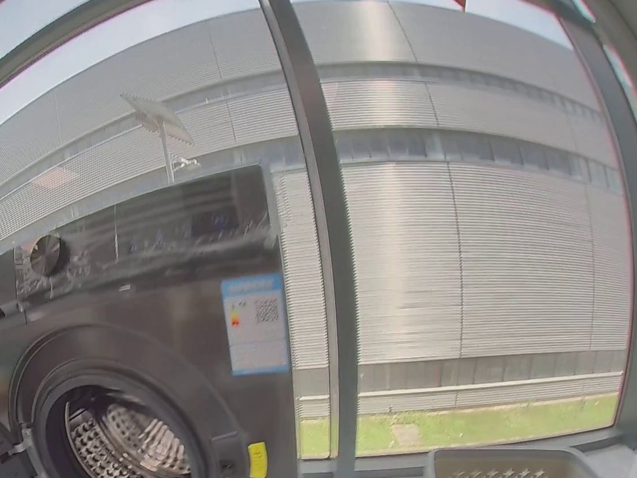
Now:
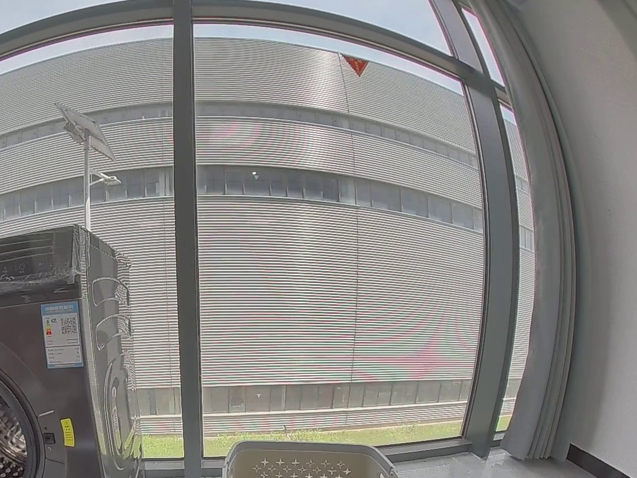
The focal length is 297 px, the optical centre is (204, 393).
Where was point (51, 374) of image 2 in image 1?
[238, 382]
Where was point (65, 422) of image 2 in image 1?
[255, 447]
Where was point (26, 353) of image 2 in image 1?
[197, 353]
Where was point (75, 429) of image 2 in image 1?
[269, 455]
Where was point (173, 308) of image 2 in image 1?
[317, 286]
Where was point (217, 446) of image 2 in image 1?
[366, 444]
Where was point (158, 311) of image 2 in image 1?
[300, 291]
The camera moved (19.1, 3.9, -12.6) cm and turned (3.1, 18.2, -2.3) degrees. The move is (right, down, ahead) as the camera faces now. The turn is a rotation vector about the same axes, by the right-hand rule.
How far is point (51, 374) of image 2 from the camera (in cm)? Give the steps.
Same point in image 1: (238, 382)
Lens distortion: too large to triangulate
Depth ~ 47.9 cm
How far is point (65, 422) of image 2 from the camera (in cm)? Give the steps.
Same point in image 1: (255, 447)
Lens distortion: too large to triangulate
Depth ~ 50.3 cm
